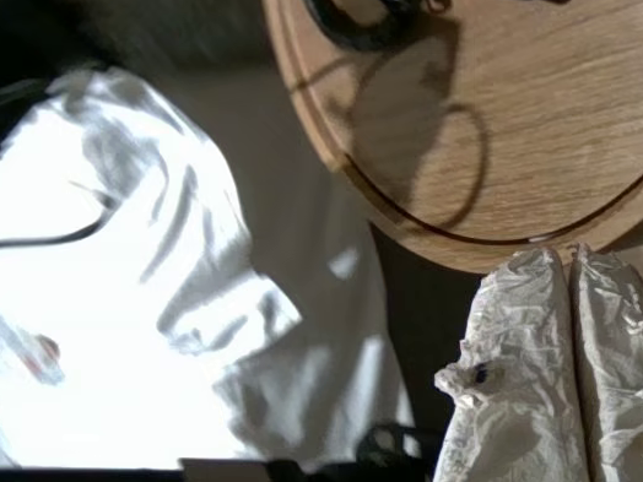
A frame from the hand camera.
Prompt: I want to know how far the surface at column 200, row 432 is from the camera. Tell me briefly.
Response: It's 91.7 centimetres away.

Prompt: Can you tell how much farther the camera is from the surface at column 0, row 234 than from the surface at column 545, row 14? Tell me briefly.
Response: That's about 55.5 centimetres.

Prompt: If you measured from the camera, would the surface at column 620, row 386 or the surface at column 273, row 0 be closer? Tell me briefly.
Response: I'd say the surface at column 620, row 386.

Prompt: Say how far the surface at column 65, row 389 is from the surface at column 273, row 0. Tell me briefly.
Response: Roughly 74.8 centimetres.

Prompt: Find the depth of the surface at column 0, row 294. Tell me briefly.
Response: Around 101.5 centimetres.

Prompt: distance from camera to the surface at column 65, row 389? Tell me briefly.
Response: Depth: 116.7 centimetres.

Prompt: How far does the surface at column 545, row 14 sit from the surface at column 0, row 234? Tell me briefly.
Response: Best guess: 73.0 centimetres.

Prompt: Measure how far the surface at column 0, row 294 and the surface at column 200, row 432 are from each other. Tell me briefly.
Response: Approximately 29.4 centimetres.

